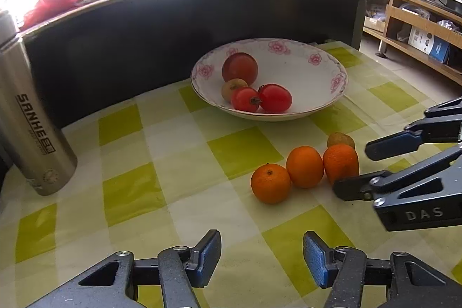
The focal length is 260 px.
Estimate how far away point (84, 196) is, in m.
0.207
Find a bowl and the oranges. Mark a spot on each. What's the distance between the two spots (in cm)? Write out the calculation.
Bowl: at (334, 94), depth ≈ 27.2 cm
Oranges: at (305, 167), depth ≈ 20.5 cm
Offset in the image plane ≈ 9.6 cm
Depth offset = 27.2 − 20.5 = 6.7 cm
Straight-line distance = √(offset in the image plane² + depth offset²) = √(9.6² + 6.7²) = 11.7 cm
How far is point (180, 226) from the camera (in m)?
0.193
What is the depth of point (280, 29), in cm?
35.5
